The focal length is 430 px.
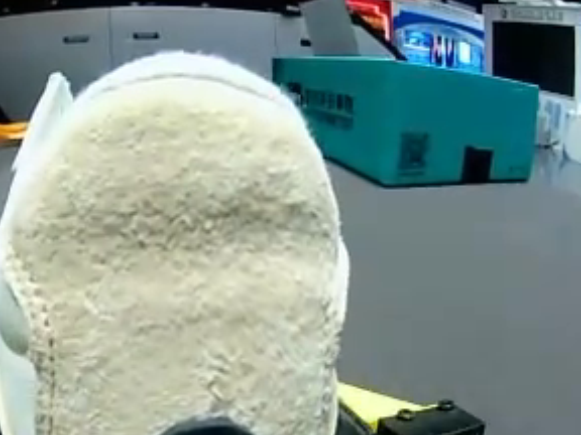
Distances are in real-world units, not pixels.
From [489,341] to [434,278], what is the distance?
7.2 cm

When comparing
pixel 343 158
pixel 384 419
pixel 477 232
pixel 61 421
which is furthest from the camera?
pixel 343 158

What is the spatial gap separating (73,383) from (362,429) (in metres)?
0.066

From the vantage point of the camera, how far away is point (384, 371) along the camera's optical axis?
0.185 meters

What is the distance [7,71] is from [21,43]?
0.624 ft

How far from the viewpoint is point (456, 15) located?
19.814 feet

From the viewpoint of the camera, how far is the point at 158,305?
45 mm

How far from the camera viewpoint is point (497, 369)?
7.37 inches

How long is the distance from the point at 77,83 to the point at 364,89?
224.1cm

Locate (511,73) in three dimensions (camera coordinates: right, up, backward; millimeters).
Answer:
(3704, 2232, -5965)

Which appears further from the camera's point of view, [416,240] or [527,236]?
[527,236]

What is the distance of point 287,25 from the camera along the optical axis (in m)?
2.630

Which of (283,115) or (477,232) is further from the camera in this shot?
(477,232)

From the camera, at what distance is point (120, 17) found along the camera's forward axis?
2.178m

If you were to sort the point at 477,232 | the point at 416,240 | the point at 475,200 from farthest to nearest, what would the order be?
the point at 475,200 → the point at 477,232 → the point at 416,240

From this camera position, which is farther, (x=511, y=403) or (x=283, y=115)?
(x=511, y=403)

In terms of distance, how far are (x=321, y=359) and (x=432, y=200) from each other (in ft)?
1.391

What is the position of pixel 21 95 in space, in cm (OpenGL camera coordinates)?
(-151.6, 74.9, -206.0)

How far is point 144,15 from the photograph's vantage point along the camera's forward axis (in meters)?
2.233

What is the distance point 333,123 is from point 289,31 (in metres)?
2.349

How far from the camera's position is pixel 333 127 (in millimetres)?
570

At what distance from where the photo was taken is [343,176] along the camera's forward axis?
20.18 inches

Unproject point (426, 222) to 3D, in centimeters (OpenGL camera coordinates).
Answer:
(12.6, -0.3, -37.9)
